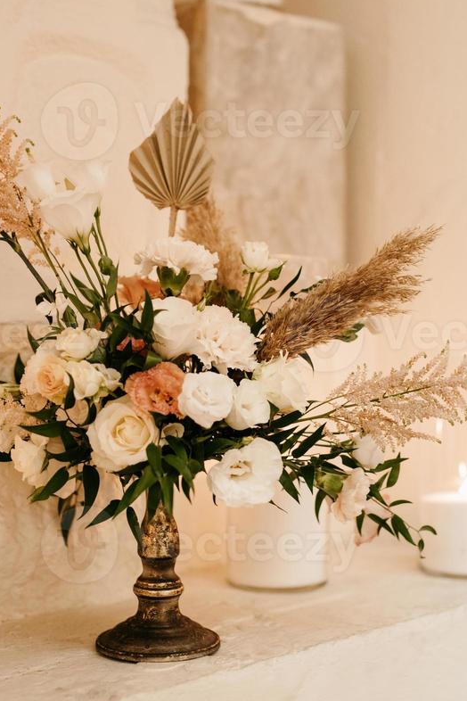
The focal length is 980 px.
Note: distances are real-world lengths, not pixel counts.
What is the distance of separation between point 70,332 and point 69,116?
423 millimetres

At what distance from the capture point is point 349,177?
1.61 metres

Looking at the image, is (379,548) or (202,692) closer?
(202,692)

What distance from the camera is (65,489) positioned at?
44.6 inches

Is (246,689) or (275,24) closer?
(246,689)

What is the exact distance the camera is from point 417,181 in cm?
150

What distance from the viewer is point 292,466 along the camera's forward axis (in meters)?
0.99

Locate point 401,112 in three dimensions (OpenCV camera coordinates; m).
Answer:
(0.26, -0.37, 1.52)

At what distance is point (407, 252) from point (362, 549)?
693 mm

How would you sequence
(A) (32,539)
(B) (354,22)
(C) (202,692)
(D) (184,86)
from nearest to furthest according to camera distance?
(C) (202,692) → (A) (32,539) → (D) (184,86) → (B) (354,22)

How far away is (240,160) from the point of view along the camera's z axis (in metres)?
1.45

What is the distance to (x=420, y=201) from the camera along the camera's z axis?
4.90 ft

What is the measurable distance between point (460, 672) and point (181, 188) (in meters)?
0.68

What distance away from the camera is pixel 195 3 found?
142 cm

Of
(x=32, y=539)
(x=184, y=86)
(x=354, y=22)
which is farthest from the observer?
(x=354, y=22)

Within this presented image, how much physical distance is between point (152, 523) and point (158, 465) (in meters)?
0.16

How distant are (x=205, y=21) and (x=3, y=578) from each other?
821 mm

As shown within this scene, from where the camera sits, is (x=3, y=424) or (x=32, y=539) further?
(x=32, y=539)

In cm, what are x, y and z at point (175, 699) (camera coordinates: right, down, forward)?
(-5, 33, 92)

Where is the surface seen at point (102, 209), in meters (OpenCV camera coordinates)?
(-0.17, -0.18, 1.24)

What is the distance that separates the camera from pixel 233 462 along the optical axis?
91 centimetres

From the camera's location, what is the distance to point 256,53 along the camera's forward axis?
145cm

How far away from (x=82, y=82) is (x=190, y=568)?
26.7 inches
